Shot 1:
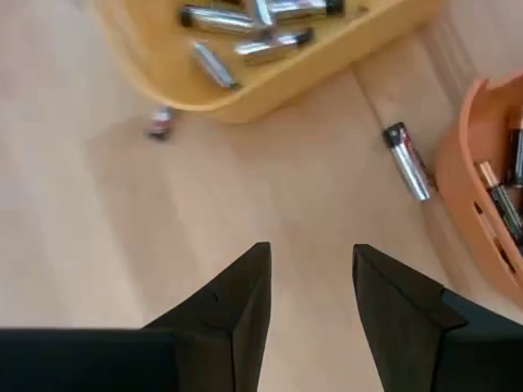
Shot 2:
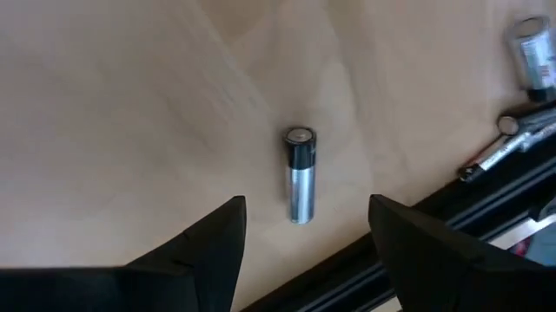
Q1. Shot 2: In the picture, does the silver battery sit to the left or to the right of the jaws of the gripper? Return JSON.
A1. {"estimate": "right"}

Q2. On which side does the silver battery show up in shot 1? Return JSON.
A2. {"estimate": "right"}

